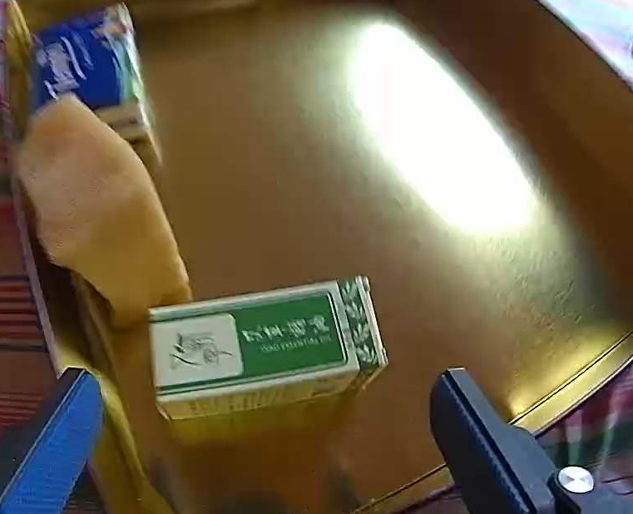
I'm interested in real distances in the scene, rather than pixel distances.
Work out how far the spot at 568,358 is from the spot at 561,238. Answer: about 6.2 cm
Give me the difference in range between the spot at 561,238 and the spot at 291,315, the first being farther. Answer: about 7.5 cm
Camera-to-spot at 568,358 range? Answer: about 20.2 cm
